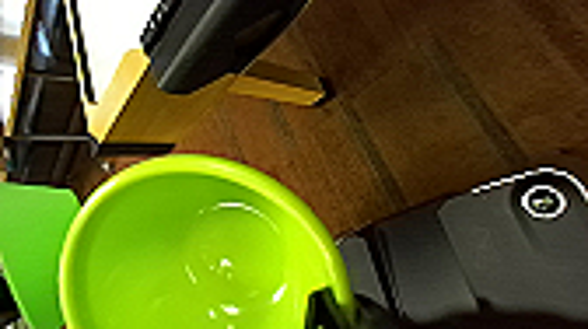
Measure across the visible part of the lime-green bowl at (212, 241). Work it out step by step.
Actual size ~ 12.4 cm
Endpoints: (68, 241), (330, 241)
Size in the image = 330 - 68 = 262 px
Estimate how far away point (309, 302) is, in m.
0.13
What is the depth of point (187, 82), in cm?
37.0
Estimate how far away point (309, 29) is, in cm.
121.7
